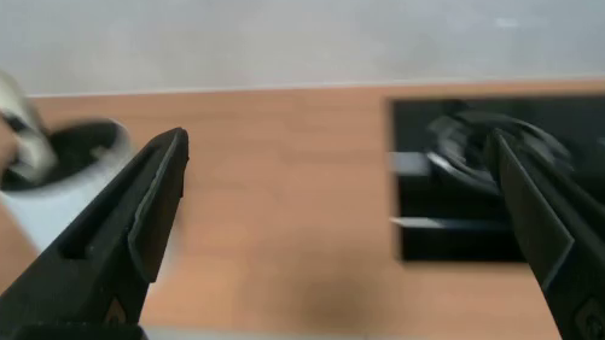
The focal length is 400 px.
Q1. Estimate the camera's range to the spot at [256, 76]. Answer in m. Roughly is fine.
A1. 0.91 meters

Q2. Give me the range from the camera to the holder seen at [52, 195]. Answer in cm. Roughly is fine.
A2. 40 centimeters

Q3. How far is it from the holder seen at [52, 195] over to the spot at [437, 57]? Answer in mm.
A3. 738 millimeters

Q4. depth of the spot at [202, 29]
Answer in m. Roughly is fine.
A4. 0.85 meters

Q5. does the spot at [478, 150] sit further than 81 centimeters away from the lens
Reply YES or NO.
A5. NO

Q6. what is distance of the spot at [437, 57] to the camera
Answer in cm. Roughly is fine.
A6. 82 centimeters

